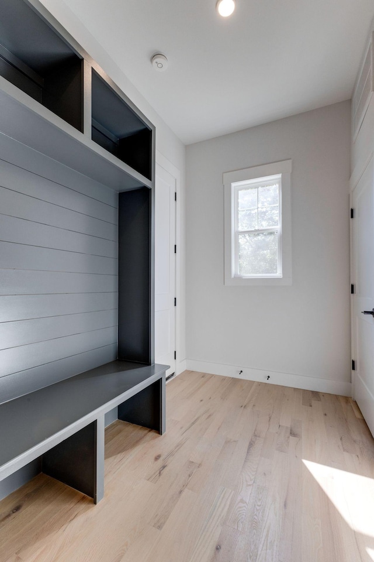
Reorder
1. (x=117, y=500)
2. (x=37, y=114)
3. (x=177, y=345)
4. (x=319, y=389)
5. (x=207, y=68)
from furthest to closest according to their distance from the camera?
(x=177, y=345)
(x=319, y=389)
(x=207, y=68)
(x=117, y=500)
(x=37, y=114)

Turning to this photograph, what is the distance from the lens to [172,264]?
3.17 meters

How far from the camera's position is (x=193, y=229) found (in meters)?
3.46

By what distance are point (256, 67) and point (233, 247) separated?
67.6 inches

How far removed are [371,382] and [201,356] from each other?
186 cm

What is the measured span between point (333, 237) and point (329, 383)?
1492 millimetres

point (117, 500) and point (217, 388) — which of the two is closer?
point (117, 500)

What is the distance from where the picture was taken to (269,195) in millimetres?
3066

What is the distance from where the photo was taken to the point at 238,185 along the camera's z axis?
323cm

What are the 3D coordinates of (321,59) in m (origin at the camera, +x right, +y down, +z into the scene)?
(1.10, -1.81, 2.15)

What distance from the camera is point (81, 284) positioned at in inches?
72.0

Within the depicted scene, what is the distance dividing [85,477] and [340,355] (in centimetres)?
247

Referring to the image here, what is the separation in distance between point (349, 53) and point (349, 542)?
3.17m

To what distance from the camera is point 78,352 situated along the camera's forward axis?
1.79 metres

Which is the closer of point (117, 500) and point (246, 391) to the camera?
point (117, 500)

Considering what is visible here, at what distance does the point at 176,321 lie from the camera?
3240mm

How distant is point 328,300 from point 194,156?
2.41 m

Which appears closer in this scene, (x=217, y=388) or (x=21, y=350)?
(x=21, y=350)

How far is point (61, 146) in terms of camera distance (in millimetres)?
1438

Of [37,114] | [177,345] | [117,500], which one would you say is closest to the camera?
[37,114]

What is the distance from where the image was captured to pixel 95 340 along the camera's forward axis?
194 cm

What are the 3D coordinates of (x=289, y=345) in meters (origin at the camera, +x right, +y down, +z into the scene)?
(1.13, 0.71, 2.89)

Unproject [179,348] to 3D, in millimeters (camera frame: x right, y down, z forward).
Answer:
(-99, 837, 3281)
